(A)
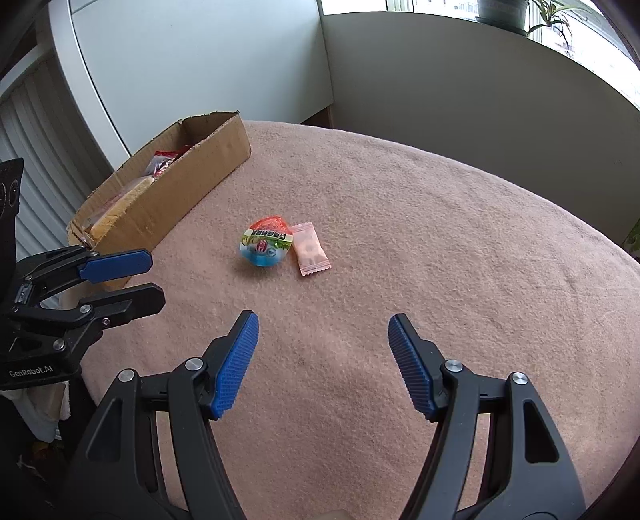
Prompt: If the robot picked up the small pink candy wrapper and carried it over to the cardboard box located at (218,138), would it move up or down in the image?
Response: up

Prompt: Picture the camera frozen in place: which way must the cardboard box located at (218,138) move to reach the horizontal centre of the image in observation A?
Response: right

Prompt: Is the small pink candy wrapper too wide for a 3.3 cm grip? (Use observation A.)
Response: no

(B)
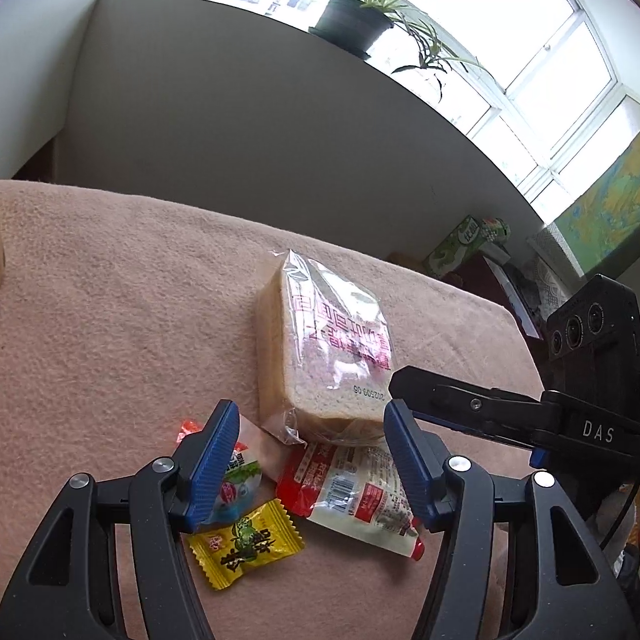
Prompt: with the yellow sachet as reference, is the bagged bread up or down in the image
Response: up

